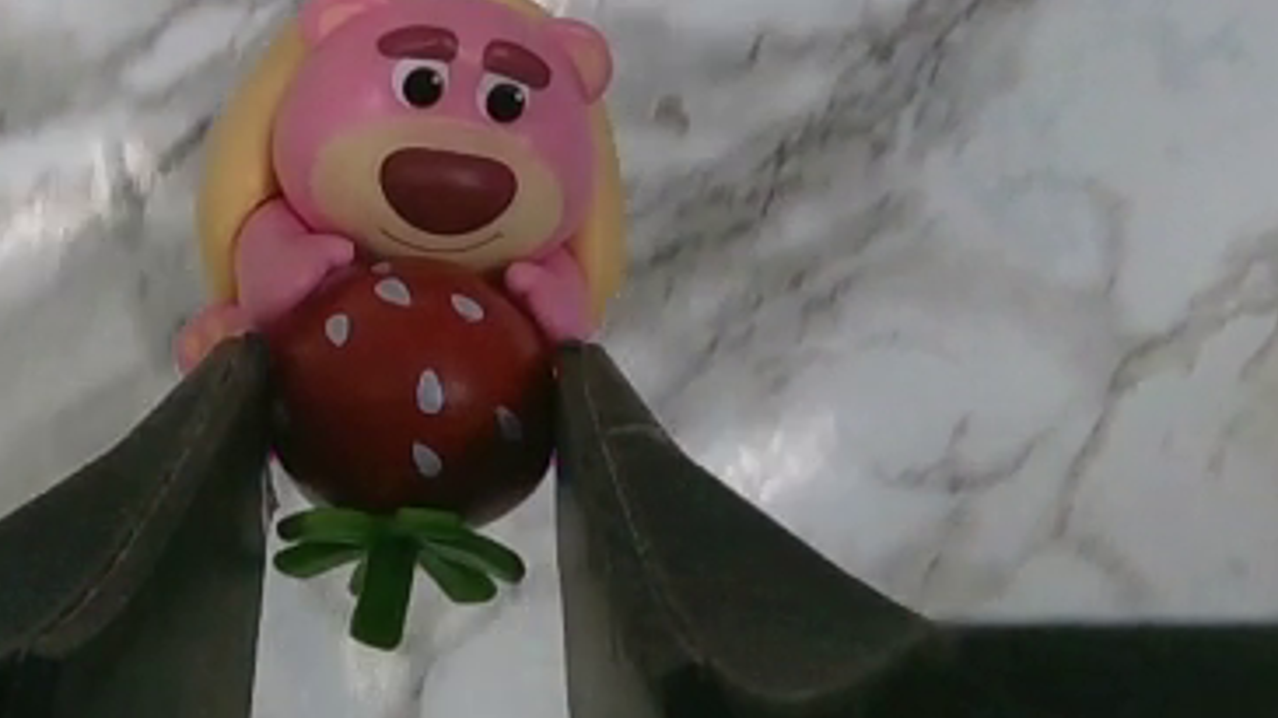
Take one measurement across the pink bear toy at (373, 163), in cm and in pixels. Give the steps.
Physical size ≈ 4.7 cm
Opposite edges: (209, 175), (611, 147)
Size in pixels = √((611 - 209)² + (175 - 147)²) = 403 px
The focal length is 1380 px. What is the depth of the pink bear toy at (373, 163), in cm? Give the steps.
Distance from the camera = focal length × physical size / size in pixels = 1380 × 4.7 / 403 = 16.1 cm
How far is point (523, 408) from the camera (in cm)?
13.9
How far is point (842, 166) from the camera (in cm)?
25.3
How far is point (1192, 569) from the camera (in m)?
0.263
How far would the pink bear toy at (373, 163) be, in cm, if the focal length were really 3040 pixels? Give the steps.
Distance from the camera = focal length × physical size / size in pixels = 3040 × 4.7 / 403 = 35.5 cm
